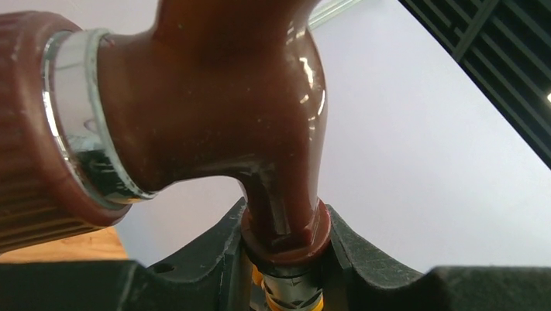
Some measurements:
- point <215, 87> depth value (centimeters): 6.5
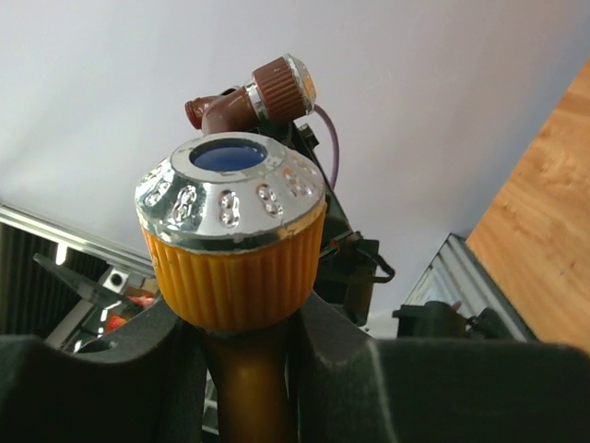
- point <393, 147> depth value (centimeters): 68.9
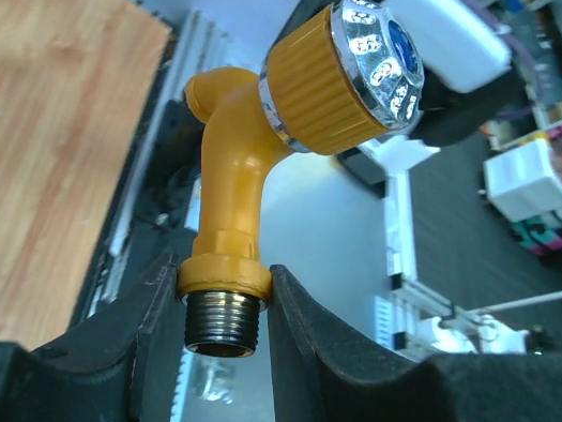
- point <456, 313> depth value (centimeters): 94.0
